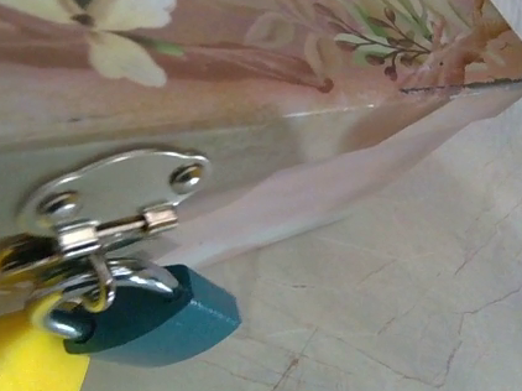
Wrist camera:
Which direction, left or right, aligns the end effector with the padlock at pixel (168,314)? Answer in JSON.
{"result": "left"}

